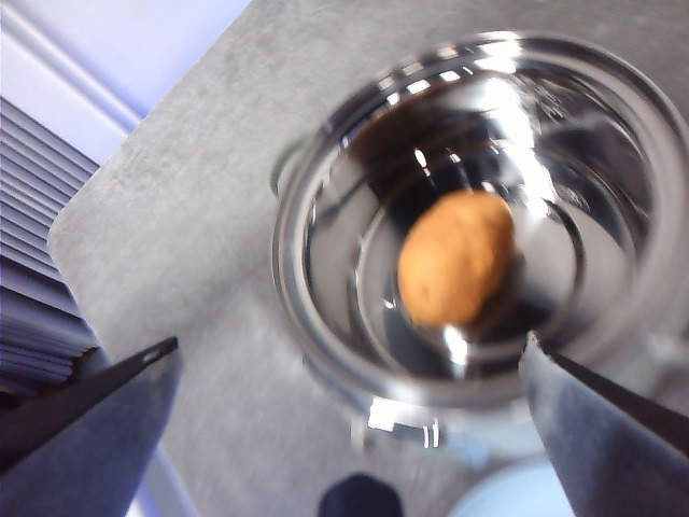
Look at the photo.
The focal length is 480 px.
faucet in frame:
nope
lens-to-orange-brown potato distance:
29.0 centimeters
